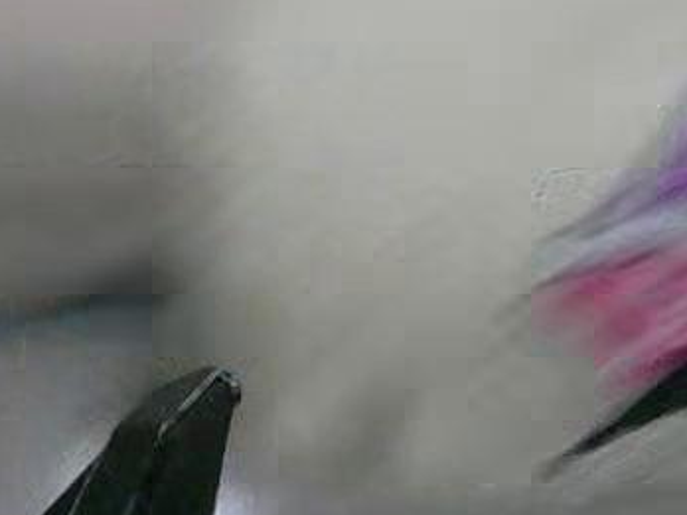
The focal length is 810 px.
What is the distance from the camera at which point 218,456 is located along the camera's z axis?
0.105 m

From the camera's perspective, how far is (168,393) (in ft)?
0.311

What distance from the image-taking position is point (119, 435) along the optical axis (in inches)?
3.36

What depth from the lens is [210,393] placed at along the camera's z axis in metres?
0.098
